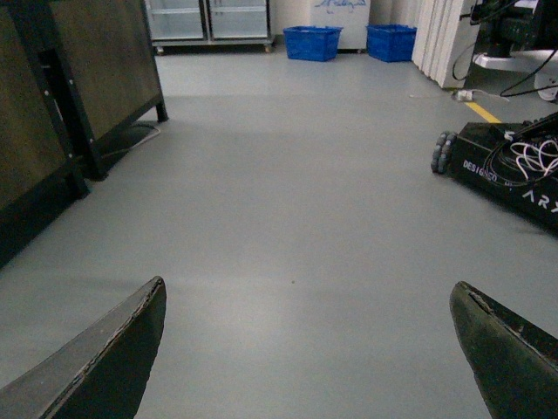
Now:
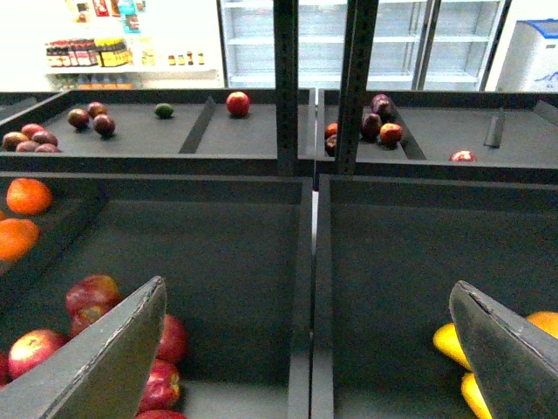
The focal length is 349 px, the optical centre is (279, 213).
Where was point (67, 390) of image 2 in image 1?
on the gripper
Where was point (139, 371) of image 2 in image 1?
on the gripper
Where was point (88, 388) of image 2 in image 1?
on the gripper
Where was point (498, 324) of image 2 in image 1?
on the gripper
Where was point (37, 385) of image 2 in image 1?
on the gripper
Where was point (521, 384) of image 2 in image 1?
on the gripper
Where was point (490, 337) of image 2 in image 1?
on the gripper
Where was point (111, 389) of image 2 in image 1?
on the gripper
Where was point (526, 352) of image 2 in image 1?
on the gripper
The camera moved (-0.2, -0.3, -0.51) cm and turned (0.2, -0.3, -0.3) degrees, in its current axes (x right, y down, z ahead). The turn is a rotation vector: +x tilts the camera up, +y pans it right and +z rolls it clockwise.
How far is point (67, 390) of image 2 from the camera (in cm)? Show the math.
Match in image 1: it moves with the camera, so can't triangulate
Estimated depth ≈ 6.1 cm
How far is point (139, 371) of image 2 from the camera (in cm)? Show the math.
Match in image 1: it moves with the camera, so can't triangulate
Estimated depth ≈ 8.5 cm
